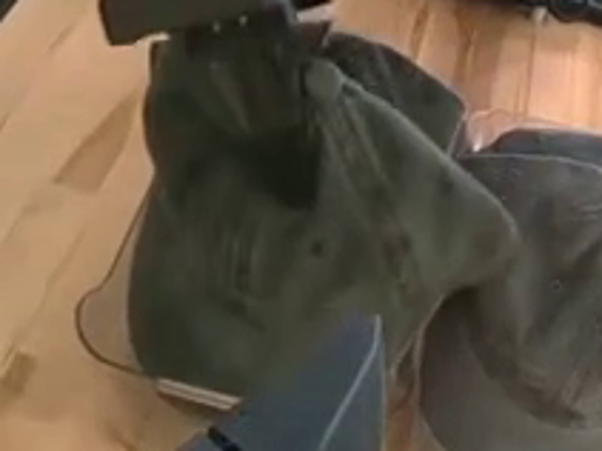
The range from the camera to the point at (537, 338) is 46.0 cm.
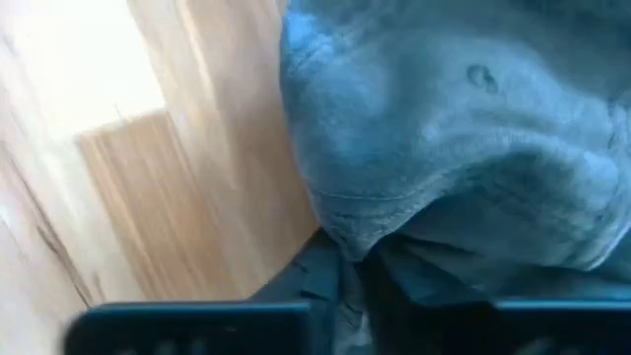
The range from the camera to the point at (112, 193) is 10.4 cm.
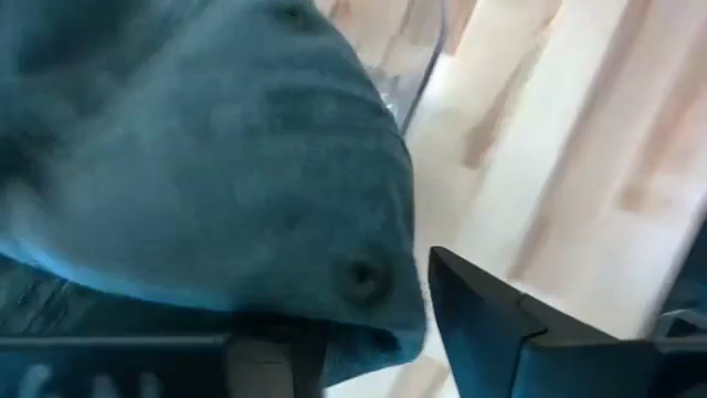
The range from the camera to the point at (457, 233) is 23.7 cm.
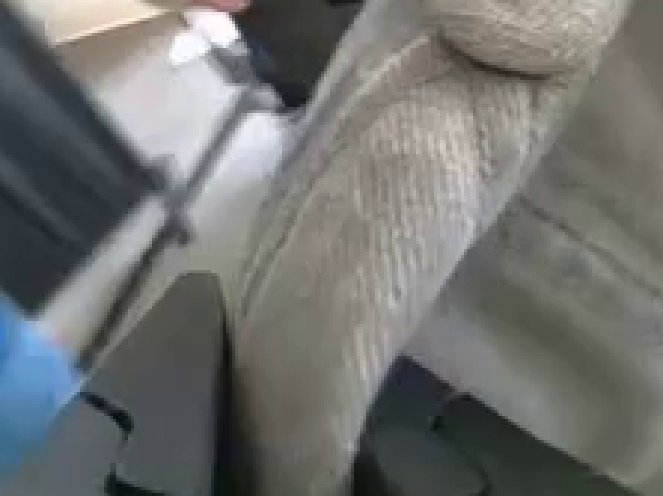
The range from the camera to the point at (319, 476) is 7.8 cm.
